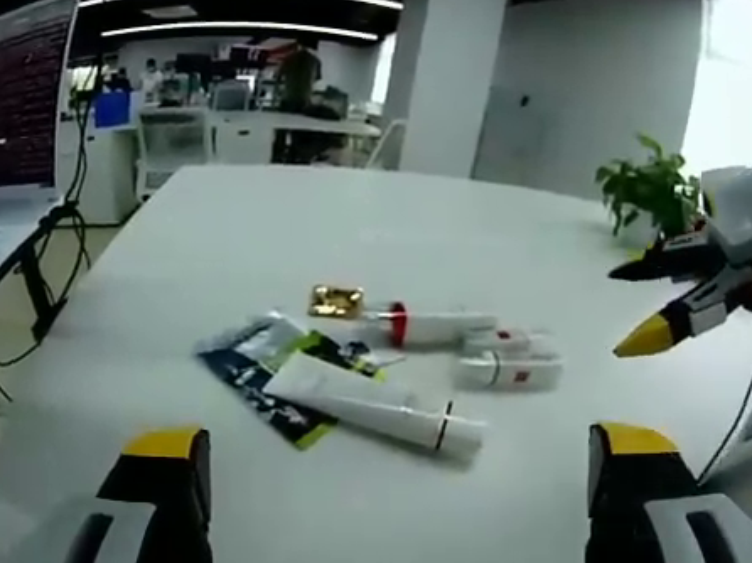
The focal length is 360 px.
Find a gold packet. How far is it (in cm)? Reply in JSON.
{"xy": [336, 302], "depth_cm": 44.4}
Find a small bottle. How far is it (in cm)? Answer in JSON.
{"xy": [513, 366], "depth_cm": 34.4}
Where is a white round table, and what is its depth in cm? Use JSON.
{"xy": [358, 226], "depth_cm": 69.1}
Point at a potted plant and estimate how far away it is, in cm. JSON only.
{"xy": [653, 184], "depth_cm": 83.6}
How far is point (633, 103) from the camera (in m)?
2.163
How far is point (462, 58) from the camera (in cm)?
264.7
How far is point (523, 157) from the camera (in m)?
3.339
